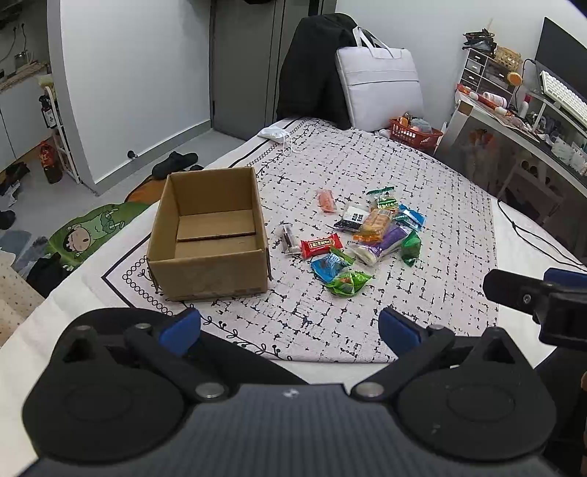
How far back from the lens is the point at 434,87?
91.1 centimetres.
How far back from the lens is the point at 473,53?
63.9 centimetres.
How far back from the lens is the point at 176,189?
45.5 centimetres.
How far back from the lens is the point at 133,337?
8.0 centimetres.
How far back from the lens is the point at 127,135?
120.5 centimetres.
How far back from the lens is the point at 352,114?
76.7 centimetres.
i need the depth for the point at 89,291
36.0 centimetres.
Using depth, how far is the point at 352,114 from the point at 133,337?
85.3 centimetres.
